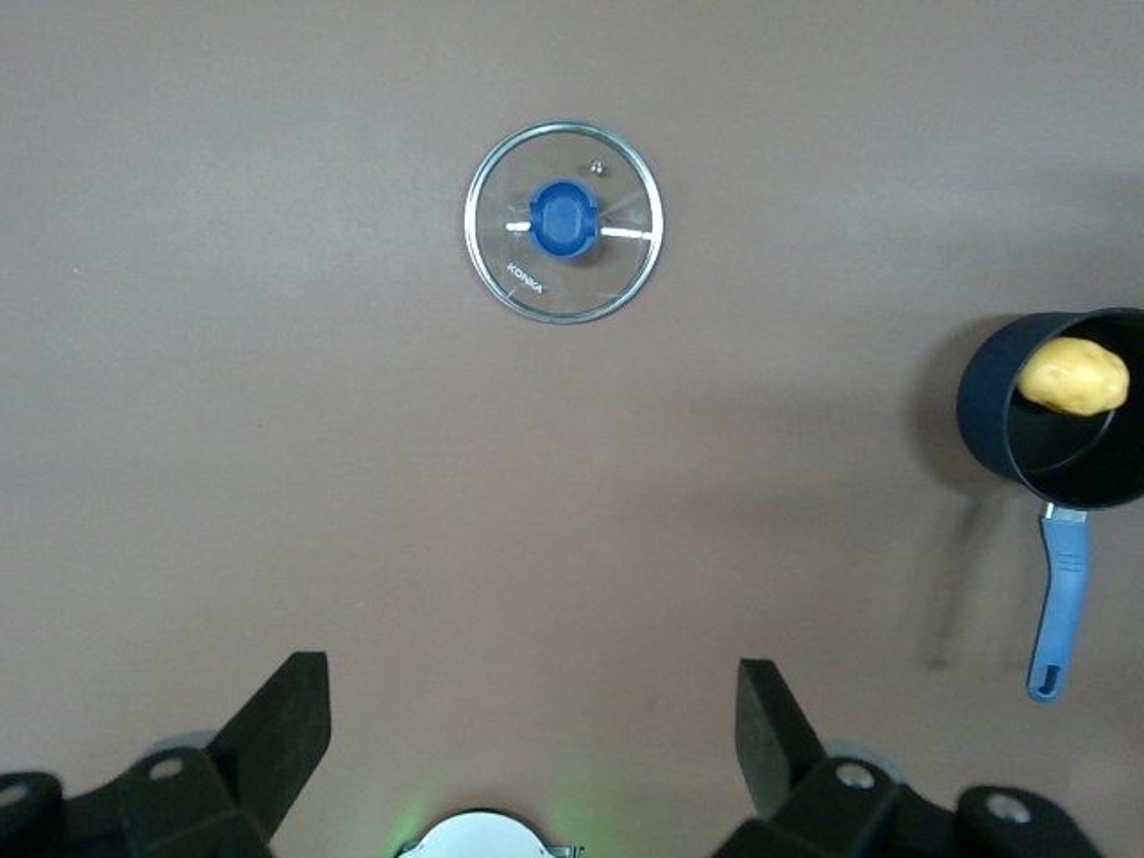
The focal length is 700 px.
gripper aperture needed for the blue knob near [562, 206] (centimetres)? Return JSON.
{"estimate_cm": 5.3}
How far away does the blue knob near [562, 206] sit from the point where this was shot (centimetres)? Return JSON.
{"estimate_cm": 55.2}
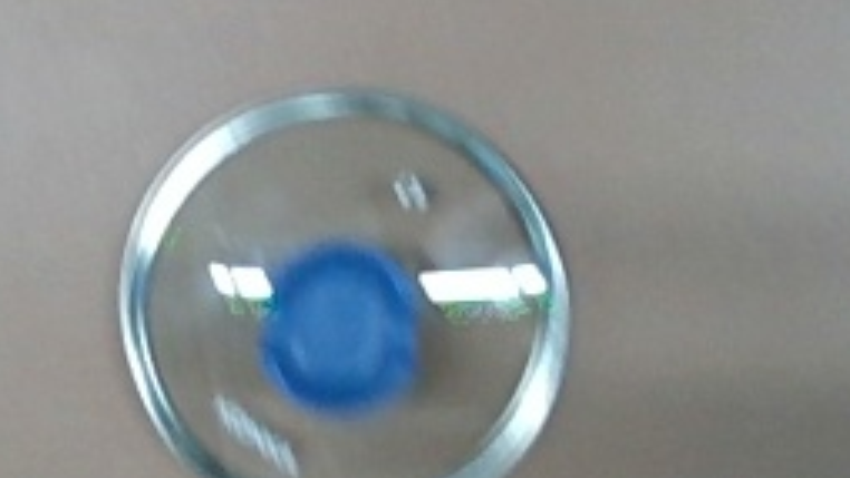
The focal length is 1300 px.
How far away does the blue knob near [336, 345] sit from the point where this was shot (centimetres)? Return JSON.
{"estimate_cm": 45.5}
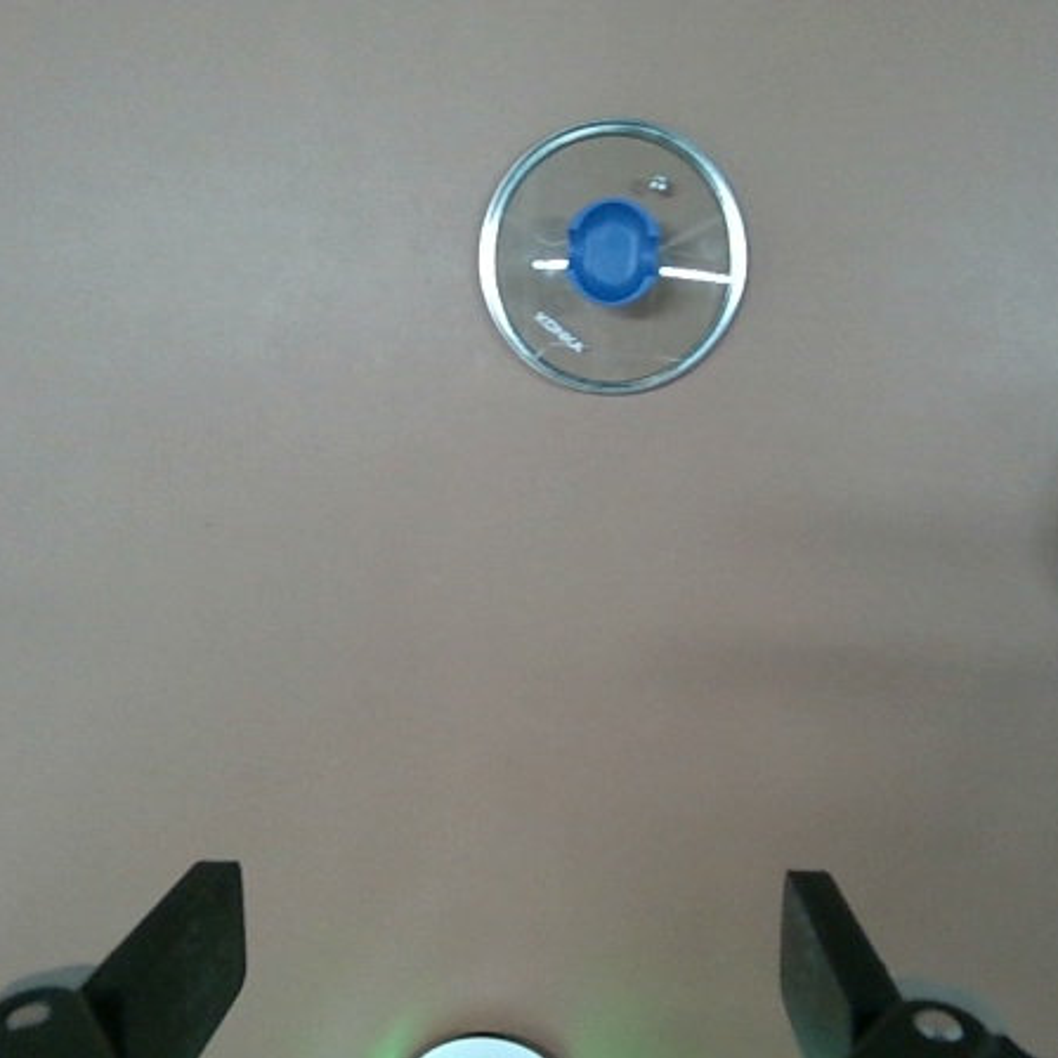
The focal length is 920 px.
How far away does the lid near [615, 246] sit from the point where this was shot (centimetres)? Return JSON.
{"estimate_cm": 54.4}
